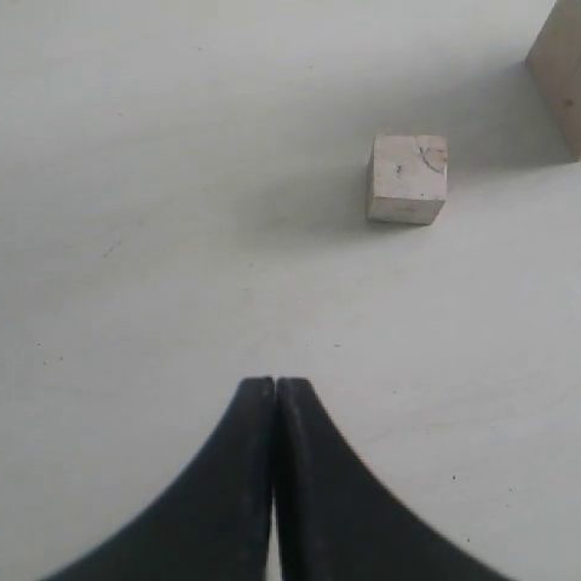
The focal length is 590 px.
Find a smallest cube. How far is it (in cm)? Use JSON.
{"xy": [409, 166], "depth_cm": 33.1}
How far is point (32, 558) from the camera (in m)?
0.320
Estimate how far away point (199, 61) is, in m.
0.406
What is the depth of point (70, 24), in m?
0.422
